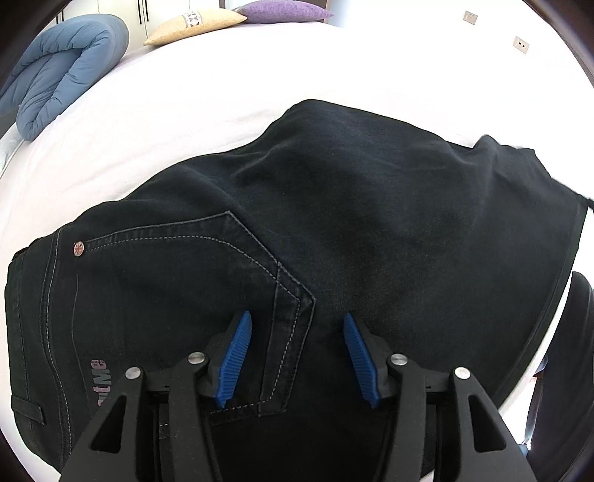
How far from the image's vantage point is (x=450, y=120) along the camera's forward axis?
11.34 inches

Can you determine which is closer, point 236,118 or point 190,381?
point 190,381

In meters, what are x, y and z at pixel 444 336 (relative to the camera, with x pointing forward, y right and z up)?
(0.113, 0.091, -0.050)

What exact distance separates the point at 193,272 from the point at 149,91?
0.410 metres

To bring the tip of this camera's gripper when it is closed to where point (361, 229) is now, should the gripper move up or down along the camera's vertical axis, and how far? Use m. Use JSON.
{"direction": "up", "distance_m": 0.050}

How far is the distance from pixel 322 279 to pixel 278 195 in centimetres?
6.3

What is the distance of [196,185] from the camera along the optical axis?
5.59 inches

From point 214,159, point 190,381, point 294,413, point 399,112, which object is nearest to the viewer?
point 190,381

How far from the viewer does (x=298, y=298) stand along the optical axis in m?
0.124

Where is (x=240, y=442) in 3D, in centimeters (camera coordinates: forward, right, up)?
(9.4, -3.3, -10.8)

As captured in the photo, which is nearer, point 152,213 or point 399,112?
point 152,213

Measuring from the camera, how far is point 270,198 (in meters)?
0.149

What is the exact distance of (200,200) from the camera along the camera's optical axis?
13.9cm

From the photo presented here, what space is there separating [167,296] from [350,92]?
0.359m

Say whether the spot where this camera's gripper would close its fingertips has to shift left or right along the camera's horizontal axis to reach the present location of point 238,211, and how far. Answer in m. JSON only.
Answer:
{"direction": "left", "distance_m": 0.036}

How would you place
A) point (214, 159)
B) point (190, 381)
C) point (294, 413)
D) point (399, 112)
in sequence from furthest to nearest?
1. point (399, 112)
2. point (214, 159)
3. point (294, 413)
4. point (190, 381)

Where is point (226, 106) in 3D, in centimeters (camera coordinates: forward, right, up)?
(23.5, -9.0, 18.9)

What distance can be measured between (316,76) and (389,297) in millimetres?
372

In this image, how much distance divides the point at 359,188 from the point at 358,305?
2.95 inches

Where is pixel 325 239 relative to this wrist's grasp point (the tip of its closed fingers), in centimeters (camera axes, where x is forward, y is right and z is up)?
(0.6, 1.8, 4.4)

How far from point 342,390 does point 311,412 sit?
0.021 meters

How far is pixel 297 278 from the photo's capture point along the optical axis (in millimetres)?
126

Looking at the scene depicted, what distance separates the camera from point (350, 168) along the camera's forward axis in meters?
0.146

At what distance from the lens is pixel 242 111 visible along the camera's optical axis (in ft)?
0.753

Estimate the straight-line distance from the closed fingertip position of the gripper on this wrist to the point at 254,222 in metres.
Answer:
0.061

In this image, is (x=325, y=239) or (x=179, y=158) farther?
(x=179, y=158)

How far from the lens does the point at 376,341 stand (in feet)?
0.292
